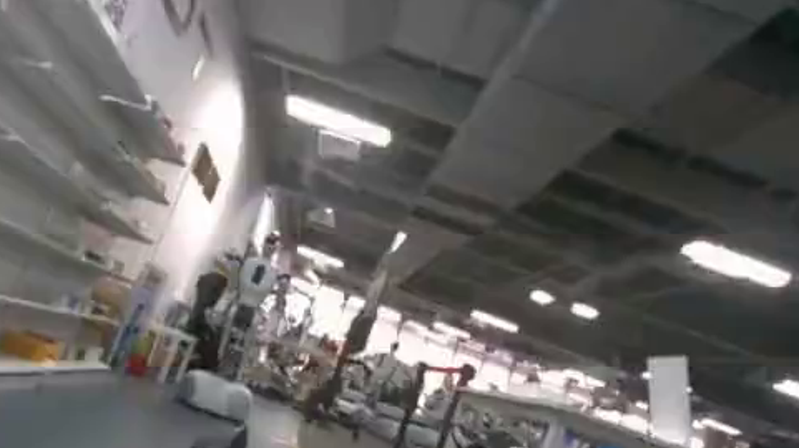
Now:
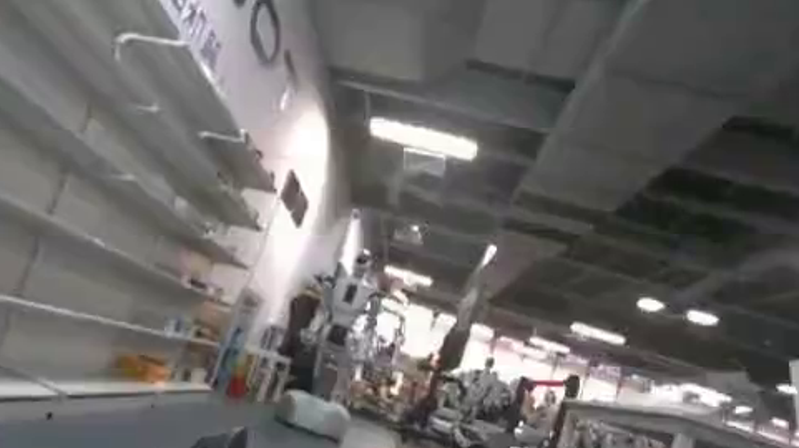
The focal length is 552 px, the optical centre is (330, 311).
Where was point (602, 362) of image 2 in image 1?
[497, 348]
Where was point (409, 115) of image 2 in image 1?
[326, 97]
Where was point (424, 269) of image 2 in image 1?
[336, 251]
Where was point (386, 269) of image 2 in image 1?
[298, 249]
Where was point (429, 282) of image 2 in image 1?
[341, 264]
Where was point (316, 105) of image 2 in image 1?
[231, 77]
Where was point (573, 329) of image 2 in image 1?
[473, 316]
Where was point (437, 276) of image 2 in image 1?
[349, 258]
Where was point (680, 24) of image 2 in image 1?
[579, 36]
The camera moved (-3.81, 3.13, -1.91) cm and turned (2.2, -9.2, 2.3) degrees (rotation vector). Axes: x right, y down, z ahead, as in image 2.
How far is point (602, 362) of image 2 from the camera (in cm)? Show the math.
In image 1: (497, 348)
Lens distortion: small
Corrected for the turn = (497, 348) rotated by (-2.2, 9.2, -2.3) degrees = (602, 363)
Disparity in y = 363 − 362 = 1 px, too small to triangulate
Depth ≈ 776.2 cm
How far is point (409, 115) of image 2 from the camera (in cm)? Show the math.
In image 1: (326, 97)
Lens distortion: small
Corrected for the turn = (326, 97) rotated by (-2.2, 9.2, -2.3) degrees = (407, 118)
Disparity in y = 118 − 115 = 3 px, too small to triangulate
Depth ≈ 650.2 cm
